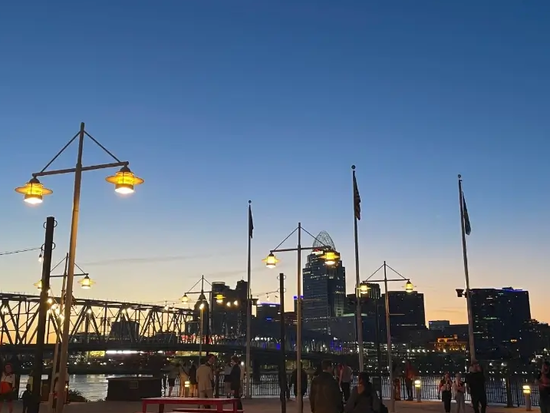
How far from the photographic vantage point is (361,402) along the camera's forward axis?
37.8 ft

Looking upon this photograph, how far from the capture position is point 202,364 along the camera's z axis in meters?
24.3

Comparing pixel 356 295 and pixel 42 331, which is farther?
pixel 356 295

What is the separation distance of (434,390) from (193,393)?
1002 inches

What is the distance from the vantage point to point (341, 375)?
1029 inches

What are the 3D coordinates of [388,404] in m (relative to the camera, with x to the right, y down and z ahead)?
(5.37, 9.38, 28.56)

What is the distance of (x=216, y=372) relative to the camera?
37338 millimetres

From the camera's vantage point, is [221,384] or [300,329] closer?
[300,329]

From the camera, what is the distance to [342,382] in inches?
1029

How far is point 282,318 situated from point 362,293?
12238 millimetres

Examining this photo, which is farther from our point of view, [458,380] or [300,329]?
[458,380]

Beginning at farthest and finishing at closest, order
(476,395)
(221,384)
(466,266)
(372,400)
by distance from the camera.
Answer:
(221,384) → (466,266) → (476,395) → (372,400)

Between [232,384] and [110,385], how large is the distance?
10479mm

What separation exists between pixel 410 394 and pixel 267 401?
26.7 ft

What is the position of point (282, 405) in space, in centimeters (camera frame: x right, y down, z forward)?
(22, 559, 1697)

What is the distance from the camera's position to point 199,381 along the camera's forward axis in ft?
75.8

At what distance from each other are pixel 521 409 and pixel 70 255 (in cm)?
2218

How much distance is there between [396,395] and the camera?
33661 millimetres

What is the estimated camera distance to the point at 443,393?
2444 cm

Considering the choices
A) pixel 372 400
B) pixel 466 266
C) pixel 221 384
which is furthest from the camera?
pixel 221 384

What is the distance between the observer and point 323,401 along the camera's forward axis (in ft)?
44.8

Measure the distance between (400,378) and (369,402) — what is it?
1041 inches

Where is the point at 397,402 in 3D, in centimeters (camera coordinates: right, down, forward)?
(634, 1013, 3119)
